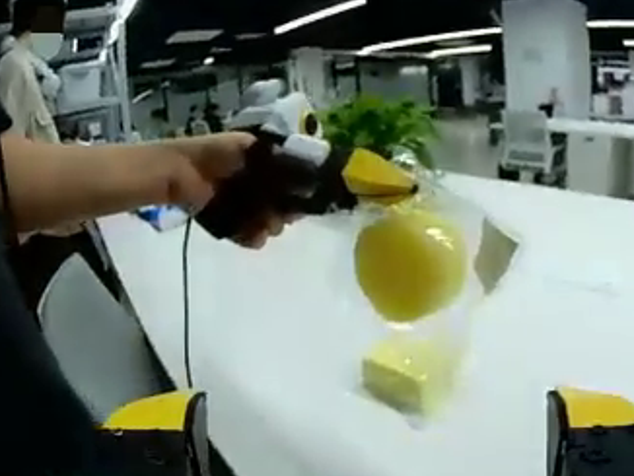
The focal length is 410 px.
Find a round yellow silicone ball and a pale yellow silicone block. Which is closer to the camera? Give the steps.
Round yellow silicone ball: at (409, 263), depth ≈ 26.7 cm
Pale yellow silicone block: at (409, 372), depth ≈ 40.2 cm
Depths: 26.7 < 40.2
Answer: round yellow silicone ball
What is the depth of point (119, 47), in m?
1.974
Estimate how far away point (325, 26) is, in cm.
528.7
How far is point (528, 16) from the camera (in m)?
5.007
